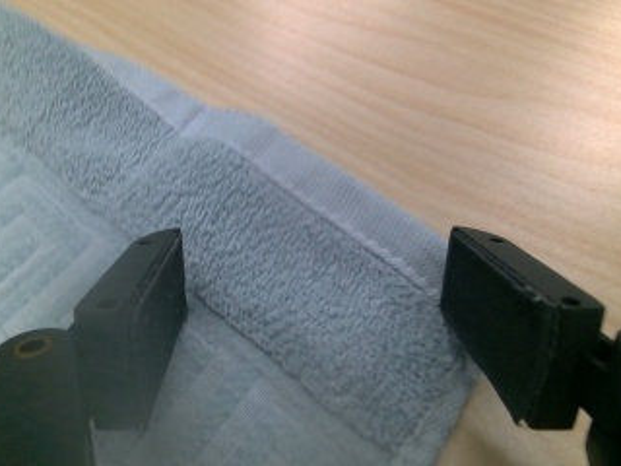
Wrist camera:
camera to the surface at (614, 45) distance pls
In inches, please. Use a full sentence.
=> The estimated depth of the surface at (614, 45) from the camera is 6.5 in.
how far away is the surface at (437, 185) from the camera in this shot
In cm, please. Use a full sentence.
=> The distance between the lens and the surface at (437, 185) is 13.2 cm.
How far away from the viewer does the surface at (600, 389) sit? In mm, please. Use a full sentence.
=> The distance from the camera to the surface at (600, 389) is 67 mm.
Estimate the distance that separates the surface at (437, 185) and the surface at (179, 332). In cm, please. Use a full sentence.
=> The actual distance between the surface at (437, 185) and the surface at (179, 332) is close to 8.7 cm.
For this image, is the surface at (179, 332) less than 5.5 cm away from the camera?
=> no
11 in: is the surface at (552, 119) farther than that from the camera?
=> no
